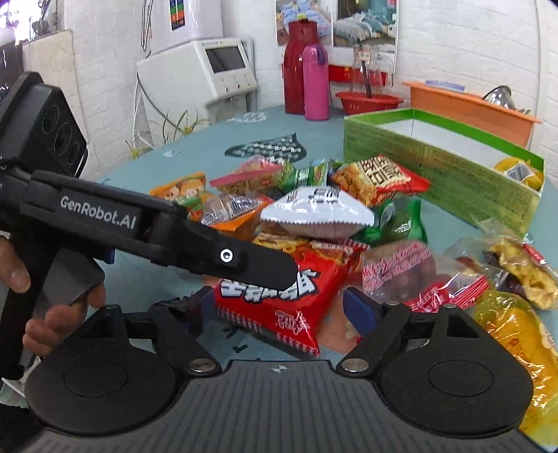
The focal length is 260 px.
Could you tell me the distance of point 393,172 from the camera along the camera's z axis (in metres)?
0.239

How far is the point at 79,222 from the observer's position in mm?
61

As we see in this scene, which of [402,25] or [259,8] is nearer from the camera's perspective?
[402,25]

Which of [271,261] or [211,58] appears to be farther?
[211,58]

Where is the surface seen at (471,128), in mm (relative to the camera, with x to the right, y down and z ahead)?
(319, -164, 325)

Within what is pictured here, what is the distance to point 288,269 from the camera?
109 millimetres

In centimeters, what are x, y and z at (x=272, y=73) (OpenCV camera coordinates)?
(-2.7, -52.7, 78.5)

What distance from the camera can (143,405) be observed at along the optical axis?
0.038 meters

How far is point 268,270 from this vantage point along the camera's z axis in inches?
4.17

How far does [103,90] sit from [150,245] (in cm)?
111.2

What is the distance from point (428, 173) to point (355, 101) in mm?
385

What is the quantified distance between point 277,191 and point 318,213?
104 millimetres

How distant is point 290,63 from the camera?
61.2cm

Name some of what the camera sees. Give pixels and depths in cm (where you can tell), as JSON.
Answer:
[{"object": "yellow packet", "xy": [519, 171]}, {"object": "red basin", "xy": [369, 101], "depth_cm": 53.0}, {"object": "orange tray", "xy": [470, 108], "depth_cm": 34.4}]

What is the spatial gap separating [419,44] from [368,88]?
21.4cm

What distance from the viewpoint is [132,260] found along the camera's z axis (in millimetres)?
221

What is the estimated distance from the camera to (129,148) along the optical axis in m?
0.955

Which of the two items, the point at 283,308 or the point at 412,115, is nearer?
the point at 283,308
